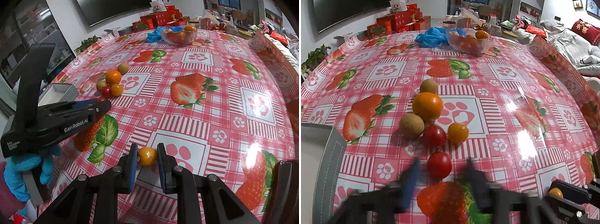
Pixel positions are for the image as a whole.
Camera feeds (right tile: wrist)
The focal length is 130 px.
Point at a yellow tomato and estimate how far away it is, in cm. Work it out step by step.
Location: (458, 133)
Edges: (449, 125), (465, 141)
Span in pixels = √((465 - 449)² + (141 - 125)²) = 23 px
Real span ≈ 2.3 cm
Depth = focal length × real span / span in pixels = 130 × 2.3 / 23 = 13.0 cm
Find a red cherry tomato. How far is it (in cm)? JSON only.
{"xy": [439, 165], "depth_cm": 11.1}
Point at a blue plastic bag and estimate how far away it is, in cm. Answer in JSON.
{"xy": [430, 36], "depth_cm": 29.5}
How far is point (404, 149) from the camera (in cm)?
13.7
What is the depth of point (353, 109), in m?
0.170
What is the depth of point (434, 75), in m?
0.220
